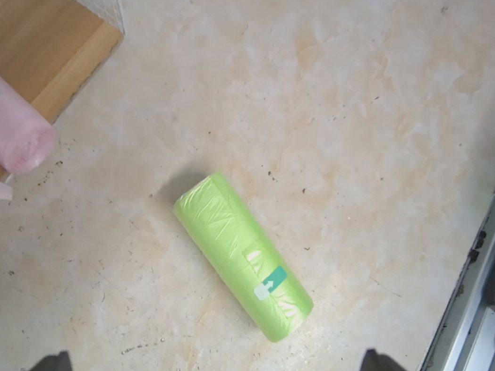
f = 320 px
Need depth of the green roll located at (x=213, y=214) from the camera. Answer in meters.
about 0.245 meters
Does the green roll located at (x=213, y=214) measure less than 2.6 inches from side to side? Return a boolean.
true
